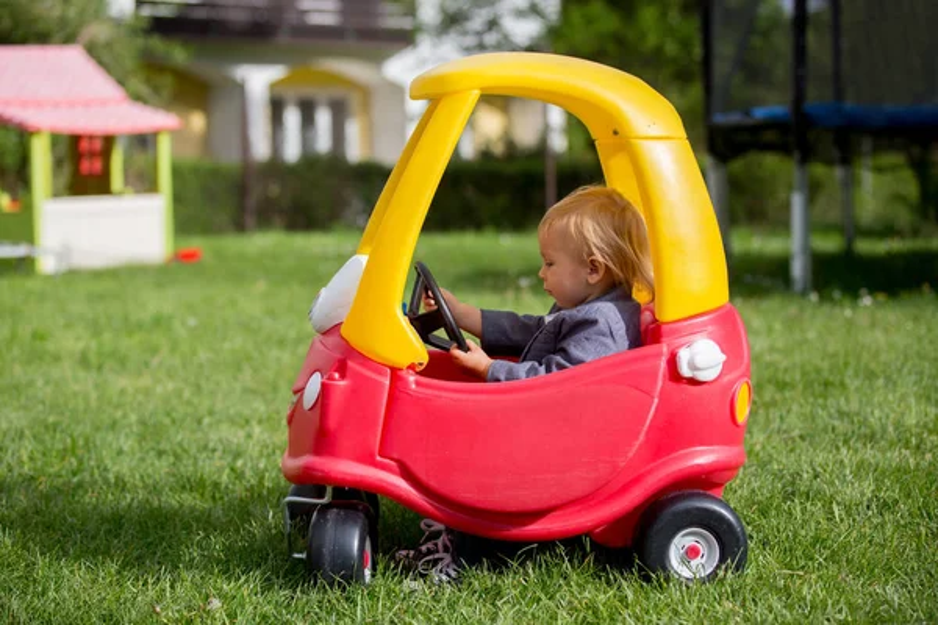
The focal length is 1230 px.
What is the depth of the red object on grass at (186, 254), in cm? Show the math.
Edges: (173, 256), (202, 254)
True size ≈ 26.8 cm
Size in pixels = √((202 − 173)² + (256 − 254)²) = 29 px
Depth = focal length × true size / size in pixels = 1230 × 26.8 / 29 = 1136.7 cm
